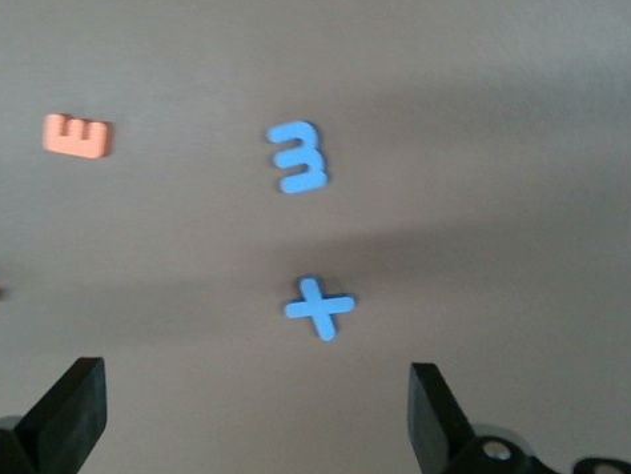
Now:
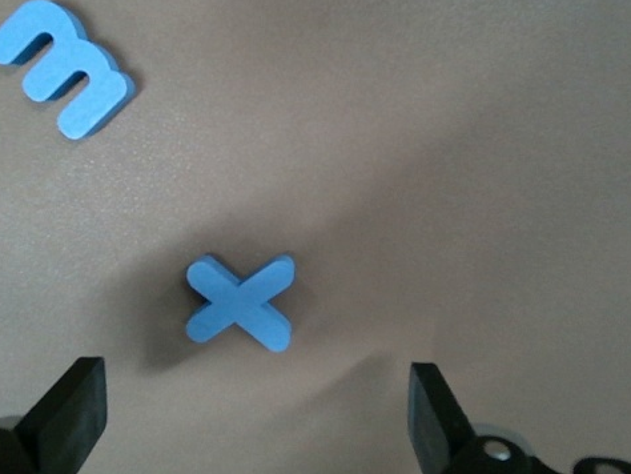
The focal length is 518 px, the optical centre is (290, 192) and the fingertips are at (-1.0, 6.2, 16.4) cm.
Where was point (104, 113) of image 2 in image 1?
[305, 188]
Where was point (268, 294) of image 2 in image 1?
[335, 310]
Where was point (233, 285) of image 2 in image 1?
[321, 298]
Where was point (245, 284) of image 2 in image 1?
[326, 299]
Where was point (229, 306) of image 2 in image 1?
[312, 307]
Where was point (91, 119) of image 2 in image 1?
[298, 188]
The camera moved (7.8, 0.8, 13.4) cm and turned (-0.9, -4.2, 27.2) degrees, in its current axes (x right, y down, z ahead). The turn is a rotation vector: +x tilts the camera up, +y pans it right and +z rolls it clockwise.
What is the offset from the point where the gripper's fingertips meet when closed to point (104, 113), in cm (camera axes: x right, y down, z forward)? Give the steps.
Match in image 1: (305, 188)
Lens distortion: small
With the camera's turn undone = (305, 188) rotated by (0.9, 4.2, -27.2) degrees = (336, 165)
Shift in x = 336 - 104 = 232 px
Pixels from centre = 336 - 290 = 46 px
Depth = (focal length · move right - pixels from centre · move ahead) / shift = (518 · 7.8 - 46 · 13.4) / 232 = (4040.4 - 616.4) / 232 = 3424 / 232 = 14.8 cm
Right of the camera = (x - centre x) · depth / focal length = (104 - 290) · 14.8 / 518 = -5.3 cm
Down from the camera = (y - centre y) · depth / focal length = (113 - 192) · 14.8 / 518 = -2.3 cm
Offset = (right, down, depth) - fingertips = (-5.3, -2.3, 14.8) - (-1.0, 6.2, 16.4) = (-4.3, -8.5, -1.6) cm
Is that point where the fingertips would close? no
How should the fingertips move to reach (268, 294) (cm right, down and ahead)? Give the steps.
Match in image 1: (335, 310)
Lens distortion: small
With the camera's turn undone = (335, 310) rotated by (0.9, 4.2, -27.2) degrees = (420, 260)
Shift in x = 420 - 268 = 152 px
Pixels from centre = 420 - 290 = 130 px
Depth = (focal length · move right - pixels from centre · move ahead) / shift = (518 · 7.8 - 130 · 13.4) / 152 = (4040.4 - 1742) / 152 = 2298.4 / 152 = 15.1 cm
Right of the camera = (x - centre x) · depth / focal length = (268 - 290) · 15.1 / 518 = -0.6 cm
Down from the camera = (y - centre y) · depth / focal length = (294 - 192) · 15.1 / 518 = 3.0 cm
Offset = (right, down, depth) - fingertips = (-0.6, 3.0, 15.1) - (-1.0, 6.2, 16.4) = (0.4, -3.2, -1.3) cm
Is that point where the fingertips would close? no
